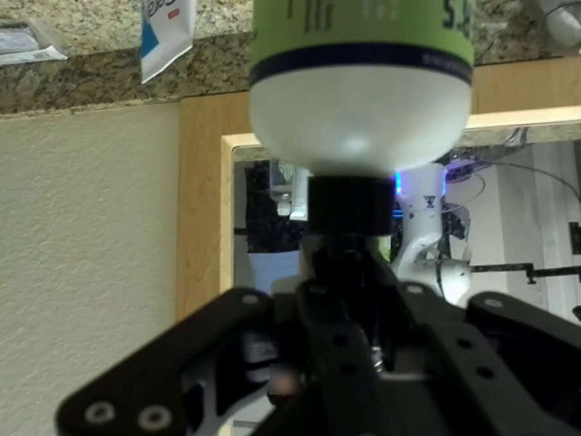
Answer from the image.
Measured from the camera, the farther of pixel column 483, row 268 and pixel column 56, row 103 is pixel column 483, row 268.
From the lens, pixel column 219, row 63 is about 58.9 centimetres away.
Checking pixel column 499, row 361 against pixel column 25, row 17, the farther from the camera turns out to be pixel column 25, row 17.
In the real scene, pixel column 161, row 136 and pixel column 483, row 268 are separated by 153.5 centimetres, point to point.
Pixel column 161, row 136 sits 60.7 centimetres from the camera.
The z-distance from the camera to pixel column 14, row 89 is 64.9 centimetres.
